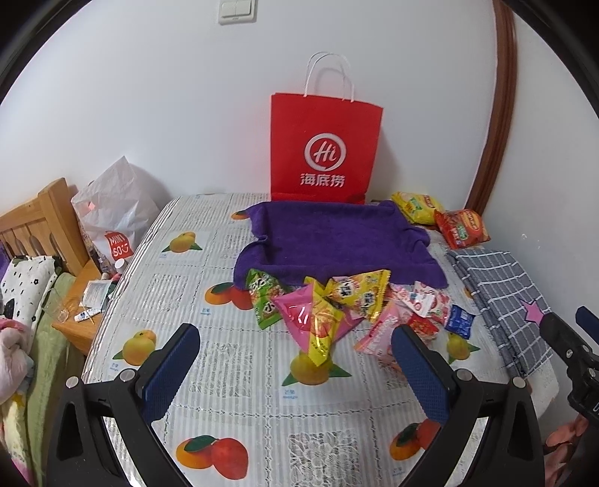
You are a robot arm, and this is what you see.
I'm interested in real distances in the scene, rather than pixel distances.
The Euclidean distance from the point at x=328, y=416 to the point at x=293, y=235 measures 337 mm.
The point at x=372, y=335 and the point at x=225, y=283 sit about 238 mm from each other.
The distance between the lens and the point at x=372, y=335 is 271 mm.
In this image, the depth of the point at x=327, y=439 is roughly 196 mm.
Along the camera's viewing axis, the point at x=293, y=235 is 461 mm out.
The segment joining the point at x=267, y=429 and the point at x=327, y=439 has a length of 68 mm.
